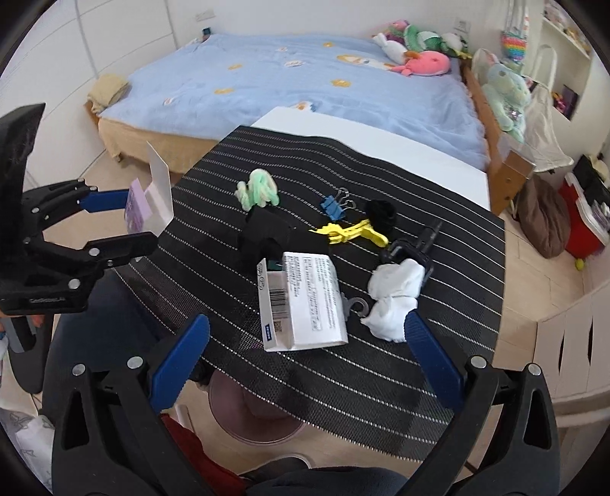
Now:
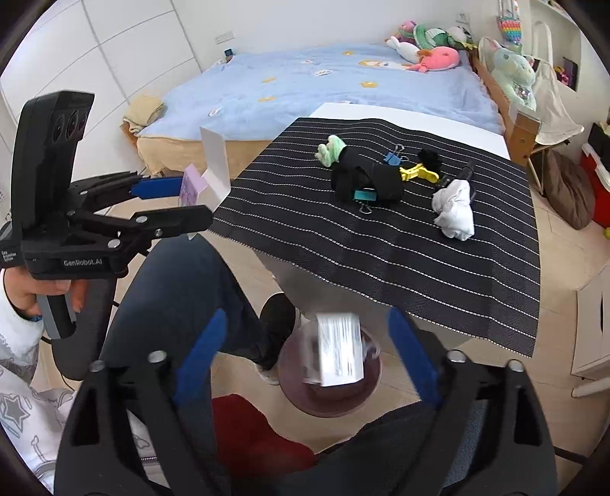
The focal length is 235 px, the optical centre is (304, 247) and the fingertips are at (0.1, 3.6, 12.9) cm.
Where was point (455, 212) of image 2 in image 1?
[391, 318]
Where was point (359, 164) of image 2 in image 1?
[270, 234]
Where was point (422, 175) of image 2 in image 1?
[366, 235]
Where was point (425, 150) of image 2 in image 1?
[376, 201]
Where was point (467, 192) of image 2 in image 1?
[418, 281]
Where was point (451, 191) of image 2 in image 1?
[395, 281]
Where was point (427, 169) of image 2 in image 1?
[373, 229]
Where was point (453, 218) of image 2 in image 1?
[386, 325]
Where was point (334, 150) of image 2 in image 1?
[254, 193]
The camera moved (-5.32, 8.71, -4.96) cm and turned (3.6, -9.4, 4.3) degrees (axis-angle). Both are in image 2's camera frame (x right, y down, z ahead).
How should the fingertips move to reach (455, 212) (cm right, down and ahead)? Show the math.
Match in image 1: (391, 318)
Lens distortion: too large to triangulate
Depth ≈ 18.7 cm
Right of the camera ≈ 14.2 cm
Down from the camera ≈ -3.2 cm
Offset = (right, down, depth) - fingertips = (14.2, -3.2, 18.7) - (0.1, 3.6, 12.9) = (14.1, -6.8, 5.8) cm
Between the fingers? no
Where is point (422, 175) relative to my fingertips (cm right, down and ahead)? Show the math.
Match in image 1: (366, 235)
Lens distortion: too large to triangulate
Depth ≈ 25.9 cm
Right of the camera ≈ 14.7 cm
Down from the camera ≈ -9.0 cm
Offset = (right, down, depth) - fingertips = (14.7, -9.0, 25.9) - (0.1, 3.6, 12.9) = (14.6, -12.6, 13.0) cm
Between the fingers? no
